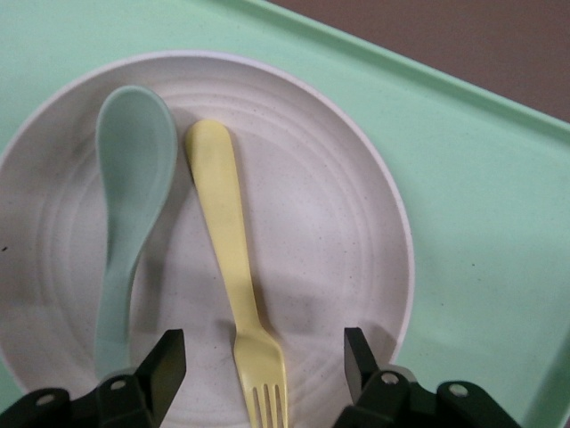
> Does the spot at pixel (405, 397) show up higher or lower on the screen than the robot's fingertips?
lower
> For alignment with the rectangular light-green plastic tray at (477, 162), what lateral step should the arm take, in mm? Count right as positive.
+106
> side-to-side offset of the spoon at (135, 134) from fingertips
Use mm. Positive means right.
-58
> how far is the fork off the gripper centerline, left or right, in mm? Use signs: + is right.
-4
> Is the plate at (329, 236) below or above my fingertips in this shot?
above
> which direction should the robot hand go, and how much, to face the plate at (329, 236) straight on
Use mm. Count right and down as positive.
[+33, -47]
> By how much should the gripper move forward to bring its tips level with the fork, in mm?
11
